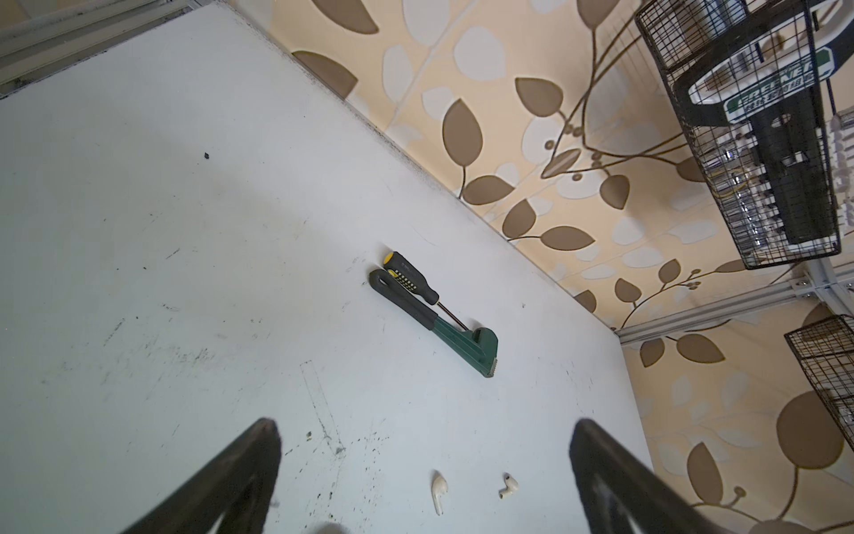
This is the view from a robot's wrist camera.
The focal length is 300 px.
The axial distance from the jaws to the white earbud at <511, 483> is 15.9 cm.
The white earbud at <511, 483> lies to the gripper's right.
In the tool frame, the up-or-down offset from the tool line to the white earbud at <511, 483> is 31.4 cm down.
